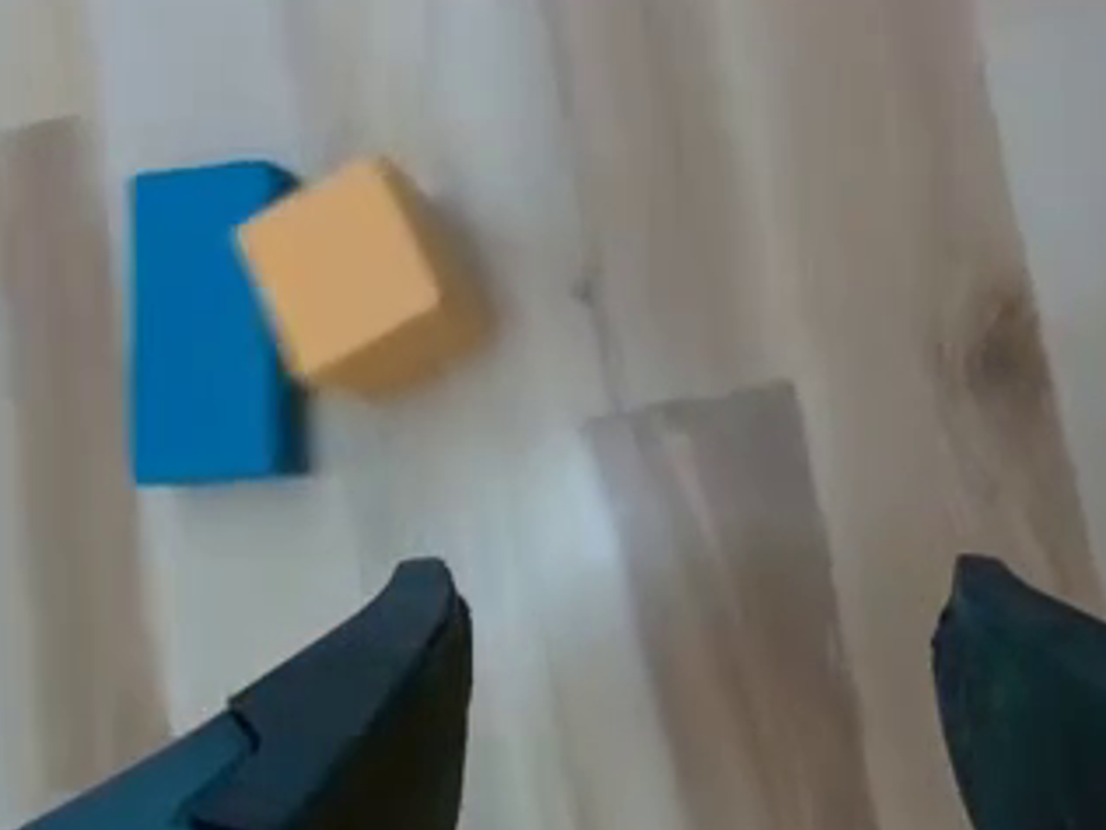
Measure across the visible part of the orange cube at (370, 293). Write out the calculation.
Actual size ≈ 4.2 cm
Opposite edges: (315, 183), (417, 386)
Size in the image = √((417 - 315)² + (386 - 183)²) = 227 px
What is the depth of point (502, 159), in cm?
21.8
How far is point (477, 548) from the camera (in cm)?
21.1
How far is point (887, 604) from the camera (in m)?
0.196
